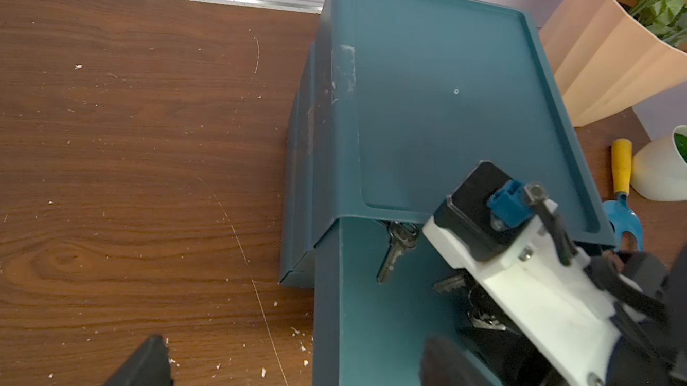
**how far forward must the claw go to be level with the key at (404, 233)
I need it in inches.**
around 4.3in

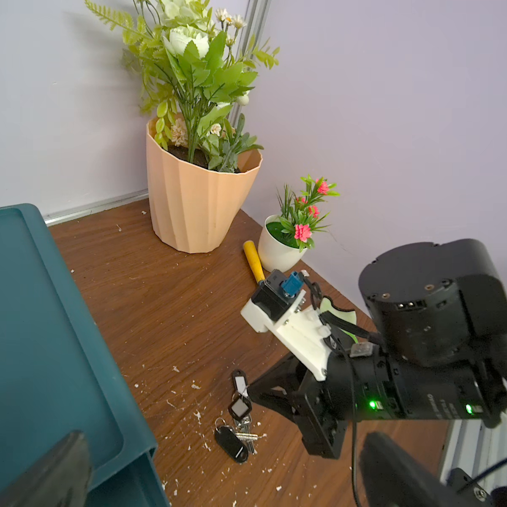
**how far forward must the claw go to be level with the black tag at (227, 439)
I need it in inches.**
around 6.9in

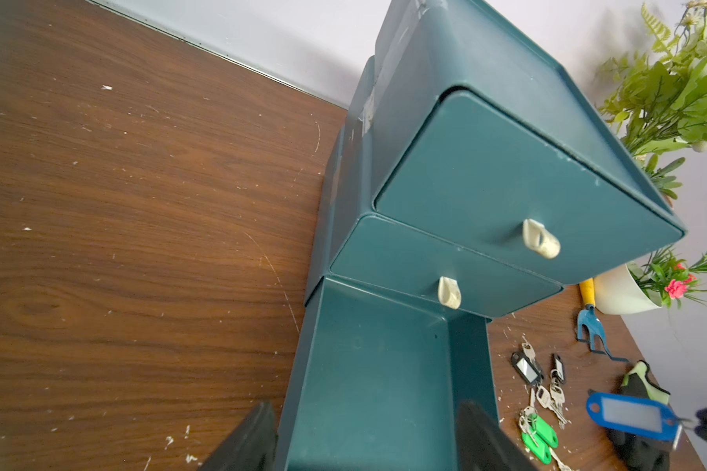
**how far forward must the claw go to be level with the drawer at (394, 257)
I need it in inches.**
around 4.3in

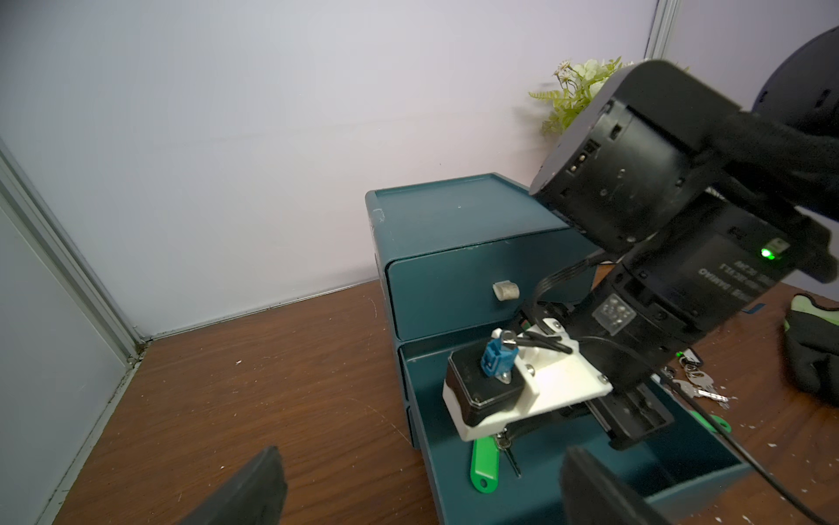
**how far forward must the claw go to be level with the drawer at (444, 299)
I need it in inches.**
around 5.9in

